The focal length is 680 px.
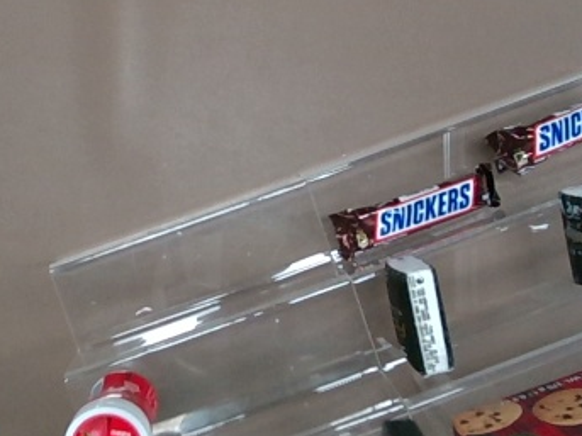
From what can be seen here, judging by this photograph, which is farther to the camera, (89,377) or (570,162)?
(570,162)

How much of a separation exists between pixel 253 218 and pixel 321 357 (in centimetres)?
13.4

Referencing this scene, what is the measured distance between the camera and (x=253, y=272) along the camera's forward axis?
58.0 centimetres

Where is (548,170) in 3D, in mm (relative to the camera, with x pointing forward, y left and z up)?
(593, -218, 41)

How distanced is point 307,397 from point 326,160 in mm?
205

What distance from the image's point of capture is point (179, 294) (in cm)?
57.2

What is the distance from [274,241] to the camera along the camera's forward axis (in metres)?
0.580

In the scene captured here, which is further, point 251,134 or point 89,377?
point 251,134

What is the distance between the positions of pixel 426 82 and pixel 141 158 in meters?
0.254

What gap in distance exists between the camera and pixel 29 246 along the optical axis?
0.557m

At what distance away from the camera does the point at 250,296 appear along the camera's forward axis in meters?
0.578

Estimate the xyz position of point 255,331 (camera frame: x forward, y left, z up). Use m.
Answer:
(0.579, 0.031, -0.097)

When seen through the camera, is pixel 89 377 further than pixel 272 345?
No

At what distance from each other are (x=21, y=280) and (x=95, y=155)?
124mm

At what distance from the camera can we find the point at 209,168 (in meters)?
0.571

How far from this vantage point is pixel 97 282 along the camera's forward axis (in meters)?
0.562

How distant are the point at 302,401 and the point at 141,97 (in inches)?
11.60

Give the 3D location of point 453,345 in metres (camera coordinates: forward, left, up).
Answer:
(0.584, -0.136, -0.107)

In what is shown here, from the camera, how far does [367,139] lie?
1.927 feet

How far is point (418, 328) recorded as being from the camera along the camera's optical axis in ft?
1.476

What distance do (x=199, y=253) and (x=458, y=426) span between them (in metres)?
0.243
